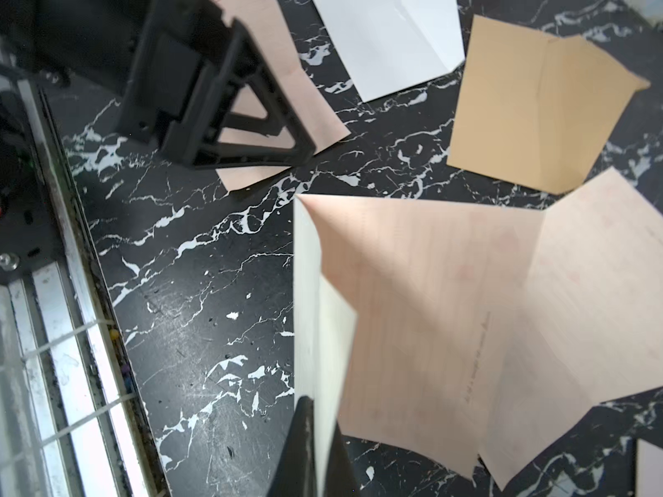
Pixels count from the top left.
I'd like the distance from the camera to the pink lined letter paper near (532, 302). In cm, please. Reply in plain English.
I'd say 25.1 cm.
Where along the depth axis is the spot at (213, 426), counting from the camera, in cm? Reply in plain English.
Roughly 20.7 cm.
how far away is the spot at (204, 47) from the camera in this shot
In cm, please. Reply in plain English.
Maybe 11.4 cm.
What's the camera depth reading for the spot at (153, 80), in cm? Reply in plain English.
The spot at (153, 80) sits about 10.8 cm away.
Depth estimate for the spot at (483, 26), please. In cm, please. Reply in plain English.
Approximately 36.3 cm.
Compute the depth of the spot at (638, 466) in camera coordinates. In cm, please. Reply in plain English.
Looks like 22.5 cm.
Estimate the true distance between the spot at (204, 47) and the pink lined letter paper near (532, 302). In cm, please. Reply in plain English.
Approximately 29.1 cm.
What depth does the camera see the spot at (18, 239) at, in cm? Reply in plain English.
Around 22.5 cm.
